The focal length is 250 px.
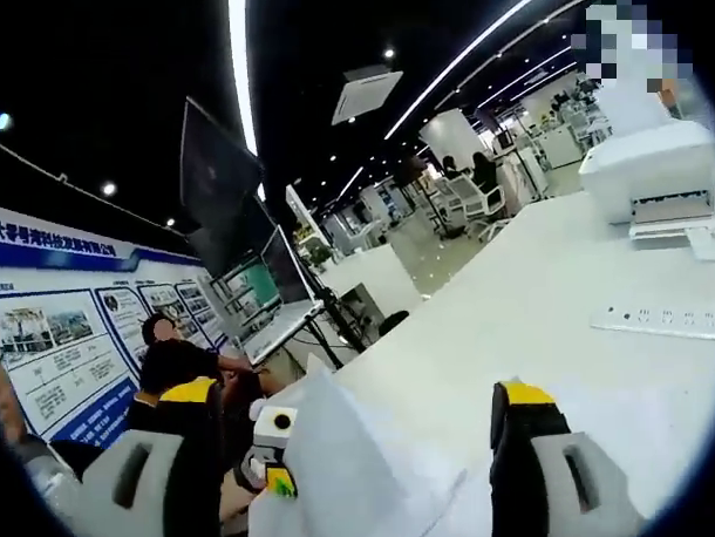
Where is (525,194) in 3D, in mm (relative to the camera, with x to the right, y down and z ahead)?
(2328, -1045, 2727)

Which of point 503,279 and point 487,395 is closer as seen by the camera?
point 487,395

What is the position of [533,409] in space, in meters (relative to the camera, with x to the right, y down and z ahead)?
(0.070, 0.055, 0.066)

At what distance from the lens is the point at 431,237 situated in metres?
4.707

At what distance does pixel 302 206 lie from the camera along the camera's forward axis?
3.353 metres

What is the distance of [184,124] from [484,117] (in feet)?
11.450

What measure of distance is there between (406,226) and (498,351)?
469.5cm

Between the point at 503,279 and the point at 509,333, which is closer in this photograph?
the point at 509,333

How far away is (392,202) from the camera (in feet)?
16.233

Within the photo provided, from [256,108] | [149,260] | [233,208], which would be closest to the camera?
[233,208]

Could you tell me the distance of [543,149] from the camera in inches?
131.21

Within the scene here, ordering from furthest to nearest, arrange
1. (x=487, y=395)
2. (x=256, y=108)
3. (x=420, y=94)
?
(x=420, y=94)
(x=256, y=108)
(x=487, y=395)

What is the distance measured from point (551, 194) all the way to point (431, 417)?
3.858 m

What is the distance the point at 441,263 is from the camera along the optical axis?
333.2 centimetres

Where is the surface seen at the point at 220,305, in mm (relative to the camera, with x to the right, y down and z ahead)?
(-2699, 719, 4308)

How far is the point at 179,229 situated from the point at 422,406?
4.521m

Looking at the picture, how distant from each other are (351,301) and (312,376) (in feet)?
6.411

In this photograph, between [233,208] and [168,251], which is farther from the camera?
[168,251]

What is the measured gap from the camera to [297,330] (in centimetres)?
62.5

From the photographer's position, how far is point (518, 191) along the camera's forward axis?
267.5 cm

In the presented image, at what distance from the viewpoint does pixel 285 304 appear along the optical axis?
3.026 feet

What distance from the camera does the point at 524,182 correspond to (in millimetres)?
2728

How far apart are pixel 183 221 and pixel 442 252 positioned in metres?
4.284
